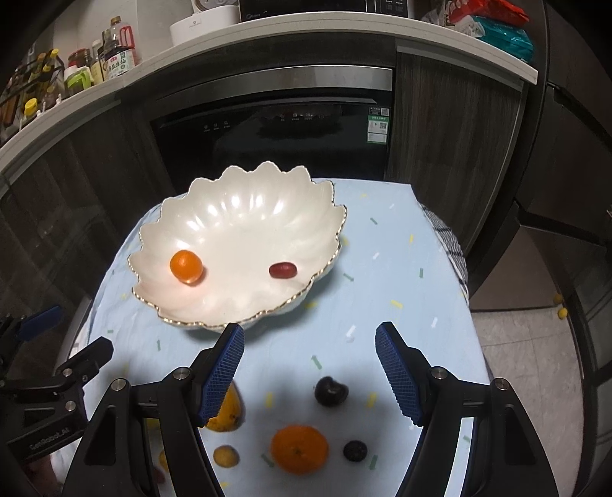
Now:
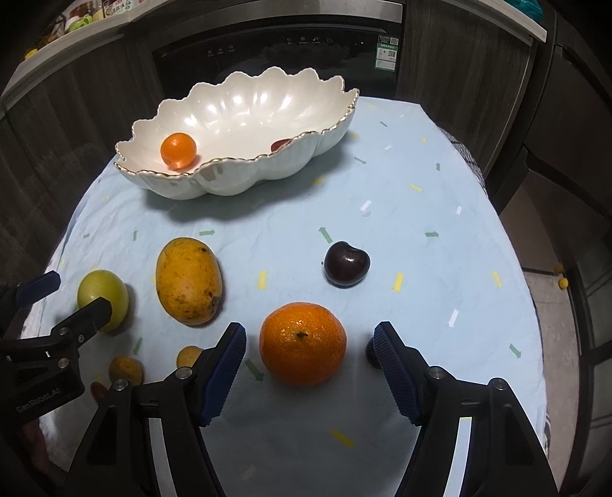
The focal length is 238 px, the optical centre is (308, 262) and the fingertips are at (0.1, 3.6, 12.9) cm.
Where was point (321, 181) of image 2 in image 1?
[313, 305]
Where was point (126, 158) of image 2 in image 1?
[139, 274]
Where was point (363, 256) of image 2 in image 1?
[342, 389]
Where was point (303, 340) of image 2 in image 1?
[299, 454]
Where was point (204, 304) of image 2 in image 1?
[230, 423]
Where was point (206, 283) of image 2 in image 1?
[231, 410]
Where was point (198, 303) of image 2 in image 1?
[226, 424]
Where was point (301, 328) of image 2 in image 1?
[298, 446]
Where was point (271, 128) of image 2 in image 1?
[268, 237]
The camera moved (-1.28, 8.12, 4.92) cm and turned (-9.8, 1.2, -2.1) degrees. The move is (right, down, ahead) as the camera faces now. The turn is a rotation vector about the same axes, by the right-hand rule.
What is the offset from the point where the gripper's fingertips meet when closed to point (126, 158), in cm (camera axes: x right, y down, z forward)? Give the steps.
Match in image 1: (139, 274)
Lens distortion: too large to triangulate
Depth by eye ≈ 18.0 cm
Right of the camera ≈ -19.7 cm
Down from the camera ≈ -11.3 cm
Offset = (right, down, depth) − fingertips = (-19.7, -11.3, 18.0) − (0.1, 3.6, 12.9) = (-19.8, -14.9, 5.1) cm
Between the fingers? no
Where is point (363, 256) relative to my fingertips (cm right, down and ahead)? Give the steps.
Match in image 1: (342, 389)
Lens distortion: too large to triangulate
Depth by eye ≈ 14.8 cm
Right of the camera = (x − centre x) × depth / focal length = (363 − 308) × 14.8 / 238 = 3.4 cm
Down from the camera = (y − centre y) × depth / focal length = (256 − 262) × 14.8 / 238 = -0.4 cm
Offset = (right, down, depth) − fingertips = (3.4, -0.4, 14.8) − (0.1, 3.6, 12.9) = (3.3, -4.0, 1.9) cm
Between the fingers? no
